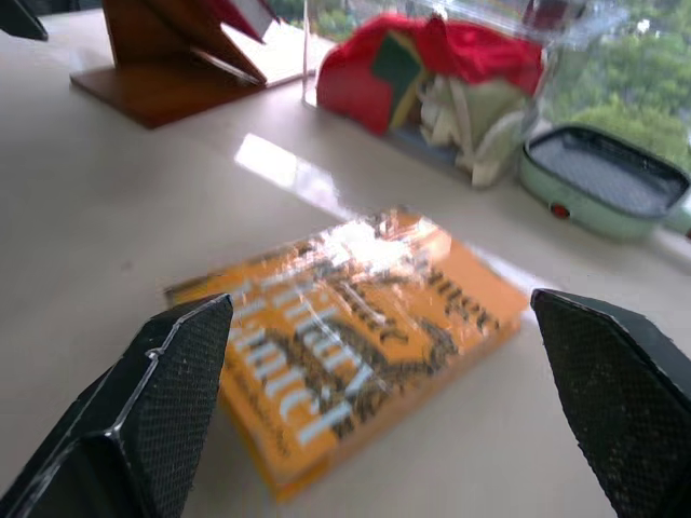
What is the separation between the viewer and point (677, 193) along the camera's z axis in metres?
0.447

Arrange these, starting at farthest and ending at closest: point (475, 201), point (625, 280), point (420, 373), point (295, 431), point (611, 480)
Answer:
point (475, 201), point (625, 280), point (420, 373), point (295, 431), point (611, 480)

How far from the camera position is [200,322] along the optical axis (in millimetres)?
87

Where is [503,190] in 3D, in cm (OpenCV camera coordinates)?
(18.4, -7.8, 47.3)

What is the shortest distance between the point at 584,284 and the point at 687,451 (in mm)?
341

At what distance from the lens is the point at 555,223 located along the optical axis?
43.5cm

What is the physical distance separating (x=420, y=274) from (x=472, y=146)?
9.73 inches

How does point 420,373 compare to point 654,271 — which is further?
point 654,271

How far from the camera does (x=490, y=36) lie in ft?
1.452

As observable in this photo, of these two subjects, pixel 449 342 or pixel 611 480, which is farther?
pixel 449 342

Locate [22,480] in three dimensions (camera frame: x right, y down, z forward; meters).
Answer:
(-0.041, 0.028, 0.054)

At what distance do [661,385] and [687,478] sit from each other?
1.2 cm

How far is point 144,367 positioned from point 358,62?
19.73 inches

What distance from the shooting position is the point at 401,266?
286 mm

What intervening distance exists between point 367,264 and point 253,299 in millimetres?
82

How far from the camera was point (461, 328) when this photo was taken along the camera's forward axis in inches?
9.55

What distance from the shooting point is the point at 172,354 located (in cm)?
7.3

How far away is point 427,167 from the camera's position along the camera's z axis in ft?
1.603

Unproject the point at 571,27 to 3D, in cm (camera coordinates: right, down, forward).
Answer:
(22.3, -22.4, 40.0)

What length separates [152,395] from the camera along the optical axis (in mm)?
63

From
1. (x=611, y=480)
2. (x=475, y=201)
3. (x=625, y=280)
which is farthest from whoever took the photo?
(x=475, y=201)

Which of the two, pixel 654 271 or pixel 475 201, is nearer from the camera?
pixel 654 271
